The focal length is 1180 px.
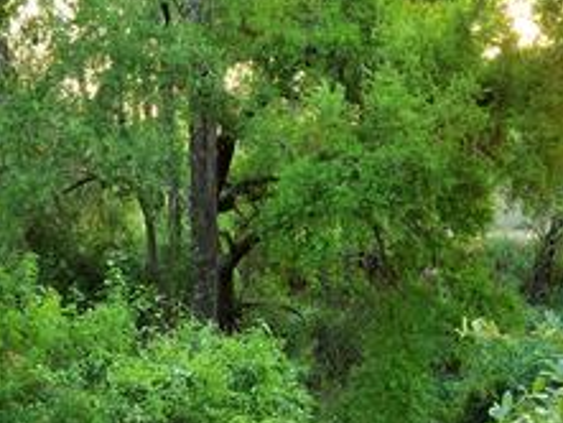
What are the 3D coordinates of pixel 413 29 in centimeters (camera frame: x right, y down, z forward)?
(163, -228, 1492)

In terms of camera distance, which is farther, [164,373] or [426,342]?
[426,342]

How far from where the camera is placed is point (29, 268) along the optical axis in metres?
13.2

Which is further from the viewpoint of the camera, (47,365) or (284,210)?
(284,210)

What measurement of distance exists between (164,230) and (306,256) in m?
7.19

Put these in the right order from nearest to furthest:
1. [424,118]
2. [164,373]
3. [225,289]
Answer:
[164,373] < [424,118] < [225,289]

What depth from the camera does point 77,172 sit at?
17.0 metres

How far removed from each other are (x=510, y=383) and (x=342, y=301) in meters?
2.76

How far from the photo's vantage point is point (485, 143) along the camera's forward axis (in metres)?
15.6

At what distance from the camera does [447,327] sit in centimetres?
1568

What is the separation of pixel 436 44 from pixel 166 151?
4.02m

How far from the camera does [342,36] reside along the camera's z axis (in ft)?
49.0

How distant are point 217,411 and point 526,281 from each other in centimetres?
1578

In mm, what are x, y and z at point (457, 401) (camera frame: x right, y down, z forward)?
(2705, 2952, 19319)

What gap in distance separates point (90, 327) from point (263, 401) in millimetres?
2289

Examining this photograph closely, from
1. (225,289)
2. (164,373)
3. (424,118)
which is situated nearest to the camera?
(164,373)

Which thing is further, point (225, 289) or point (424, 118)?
point (225, 289)

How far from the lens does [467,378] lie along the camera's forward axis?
20.0 metres

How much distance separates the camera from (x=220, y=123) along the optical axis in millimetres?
16106

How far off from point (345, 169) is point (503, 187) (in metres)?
3.40

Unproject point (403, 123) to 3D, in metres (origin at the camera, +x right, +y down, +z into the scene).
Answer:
(1.42, -1.05, 14.25)

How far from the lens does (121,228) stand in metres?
20.4

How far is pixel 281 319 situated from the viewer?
19065mm
